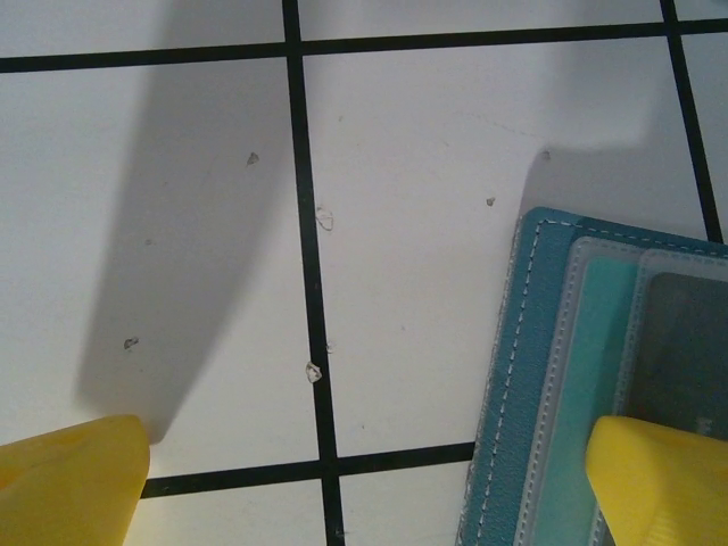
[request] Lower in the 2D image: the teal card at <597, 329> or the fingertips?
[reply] the fingertips
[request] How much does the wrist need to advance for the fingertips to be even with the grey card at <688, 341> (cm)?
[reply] about 1.7 cm
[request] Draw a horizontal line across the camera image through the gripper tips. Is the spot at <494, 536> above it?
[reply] no
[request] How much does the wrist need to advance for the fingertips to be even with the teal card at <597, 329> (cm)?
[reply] about 1.8 cm
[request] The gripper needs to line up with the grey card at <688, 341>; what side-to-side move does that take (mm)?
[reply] 74 mm to the right
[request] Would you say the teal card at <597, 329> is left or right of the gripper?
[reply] right
